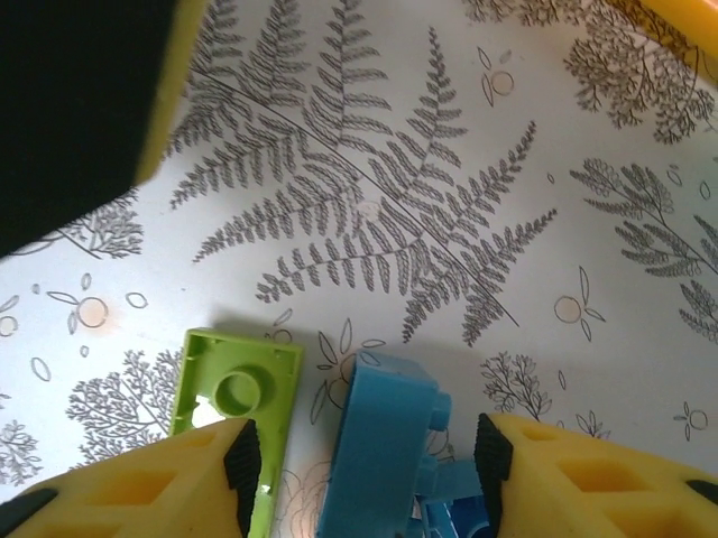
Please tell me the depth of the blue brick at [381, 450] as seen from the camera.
Somewhere near 100 mm.
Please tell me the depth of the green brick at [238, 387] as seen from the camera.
Somewhere near 122 mm.
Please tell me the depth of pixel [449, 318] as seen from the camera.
Somewhere near 133 mm.
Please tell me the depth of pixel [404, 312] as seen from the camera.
Somewhere near 133 mm.
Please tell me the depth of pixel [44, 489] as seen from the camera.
Somewhere near 63 mm.
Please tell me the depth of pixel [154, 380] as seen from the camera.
Somewhere near 130 mm.
